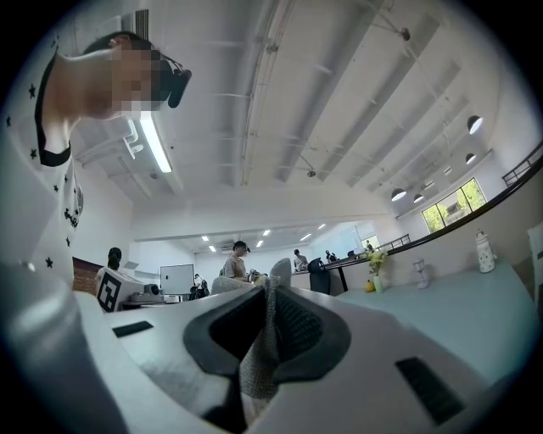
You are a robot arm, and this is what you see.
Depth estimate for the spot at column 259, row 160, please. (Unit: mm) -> Its depth is about 2863 mm.
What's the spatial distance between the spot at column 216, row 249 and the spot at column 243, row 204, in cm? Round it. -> Estimated: 335 cm.
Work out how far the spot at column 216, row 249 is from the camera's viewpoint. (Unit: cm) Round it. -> Looks like 536 cm.
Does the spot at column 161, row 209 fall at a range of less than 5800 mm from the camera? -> Yep
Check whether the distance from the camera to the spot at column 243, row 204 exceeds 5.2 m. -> Nope
